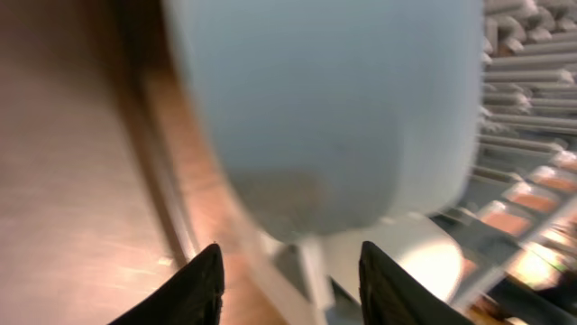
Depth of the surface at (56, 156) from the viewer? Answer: 14.7 centimetres.
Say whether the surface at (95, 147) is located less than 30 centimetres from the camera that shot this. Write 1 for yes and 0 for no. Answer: 1
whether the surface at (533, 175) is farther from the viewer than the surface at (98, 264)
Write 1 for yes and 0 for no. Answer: 1
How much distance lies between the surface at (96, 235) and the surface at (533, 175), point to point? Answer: 35.4 centimetres.
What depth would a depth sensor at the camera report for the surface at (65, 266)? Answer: 15.9 centimetres.
